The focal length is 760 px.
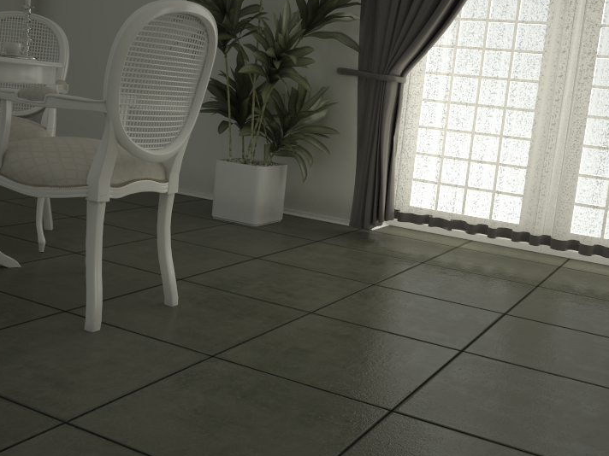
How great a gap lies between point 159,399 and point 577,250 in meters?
2.84

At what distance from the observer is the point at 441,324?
112 inches

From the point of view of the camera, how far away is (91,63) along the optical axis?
5.65m

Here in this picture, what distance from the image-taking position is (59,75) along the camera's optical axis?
3695mm

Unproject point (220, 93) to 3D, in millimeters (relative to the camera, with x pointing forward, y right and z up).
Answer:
(4670, -523, 838)

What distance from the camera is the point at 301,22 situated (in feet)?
14.0

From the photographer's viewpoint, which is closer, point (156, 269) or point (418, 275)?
point (156, 269)

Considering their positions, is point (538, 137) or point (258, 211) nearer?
point (538, 137)

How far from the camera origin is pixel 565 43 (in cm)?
392

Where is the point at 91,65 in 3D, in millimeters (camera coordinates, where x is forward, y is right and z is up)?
(5657, -1596, 1225)

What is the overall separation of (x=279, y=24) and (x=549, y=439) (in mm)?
2803

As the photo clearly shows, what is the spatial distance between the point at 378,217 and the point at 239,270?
3.92ft

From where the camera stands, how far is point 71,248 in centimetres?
346

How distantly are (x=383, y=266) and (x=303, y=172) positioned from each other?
1.06m

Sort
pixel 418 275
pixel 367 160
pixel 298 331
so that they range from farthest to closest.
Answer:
pixel 367 160 → pixel 418 275 → pixel 298 331

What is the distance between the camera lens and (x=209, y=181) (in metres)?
5.25

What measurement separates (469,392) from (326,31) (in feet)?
9.94

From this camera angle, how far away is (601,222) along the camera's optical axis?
3.99 m

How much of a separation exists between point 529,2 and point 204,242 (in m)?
2.15

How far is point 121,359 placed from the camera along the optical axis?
2209 mm

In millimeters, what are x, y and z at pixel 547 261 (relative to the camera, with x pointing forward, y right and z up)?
(4219, 1364, -189)

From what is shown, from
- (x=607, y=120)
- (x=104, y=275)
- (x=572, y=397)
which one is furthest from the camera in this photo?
(x=607, y=120)

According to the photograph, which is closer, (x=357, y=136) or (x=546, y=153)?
(x=546, y=153)
